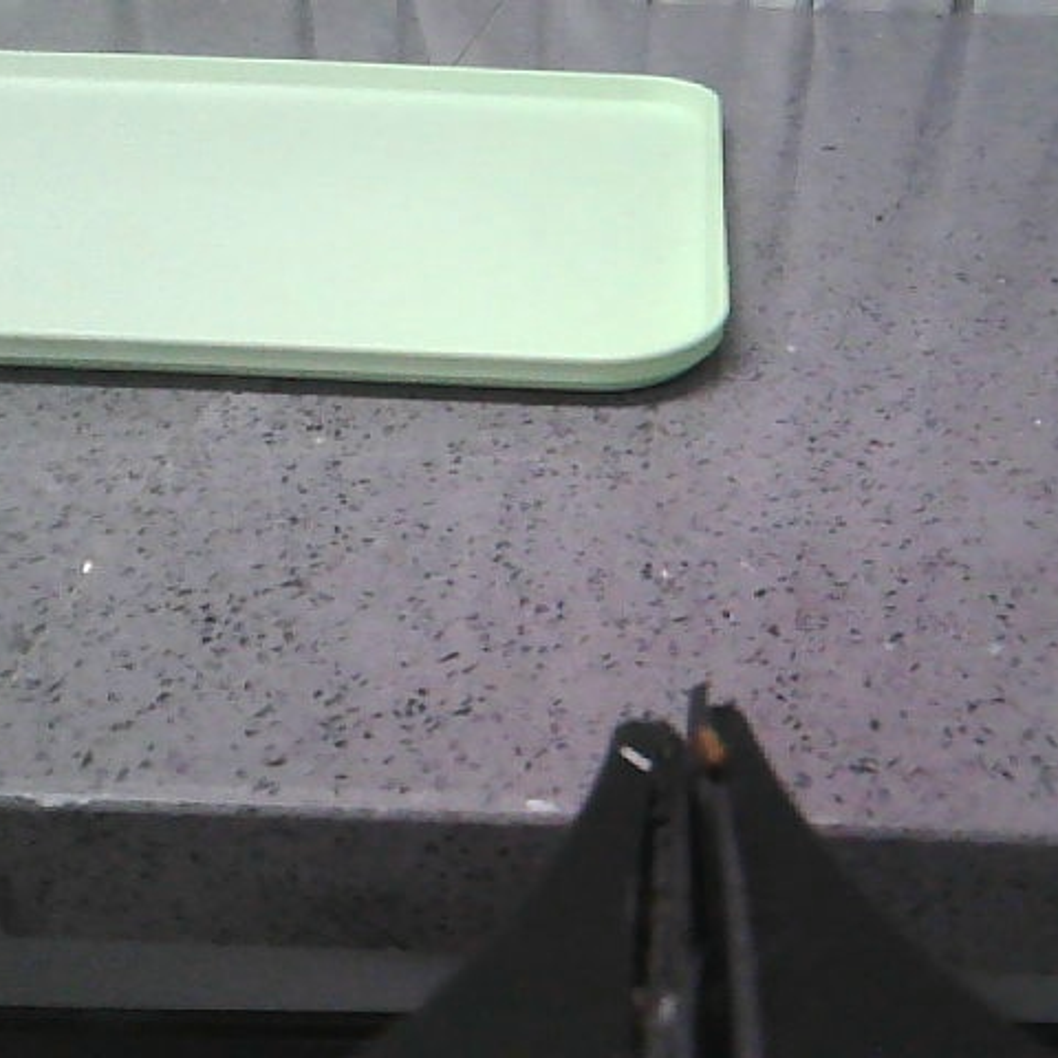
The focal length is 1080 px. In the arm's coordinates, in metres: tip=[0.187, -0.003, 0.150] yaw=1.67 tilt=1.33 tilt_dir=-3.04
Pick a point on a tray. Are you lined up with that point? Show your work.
Tray: pixel (177, 214)
Where the gripper would land, going straight down: (690, 1046)
Gap right in the picture ≈ -0.163 m
Gap up in the picture ≈ 0.267 m
Picture right, in the arm's axes = (cos(yaw), sin(yaw)) = (cos(1.67), sin(1.67)) = (-0.099, 0.995)
Picture up, in the arm's axes = (-sin(yaw), cos(yaw)) = (-0.995, -0.099)
Move = gap right × picture right + gap up × picture up = -0.163 × (-0.099, 0.995) + 0.267 × (-0.995, -0.099) = (-0.250, -0.189) m
Target = tip + move = (0.187, -0.003) + (-0.250, -0.189) = (-0.063, -0.192) m
Distance to move = √((-0.250)² + (-0.189)²) = 0.313 m
Lined up (within 0.02 m)? 0.313 ≥ 0.02, so no
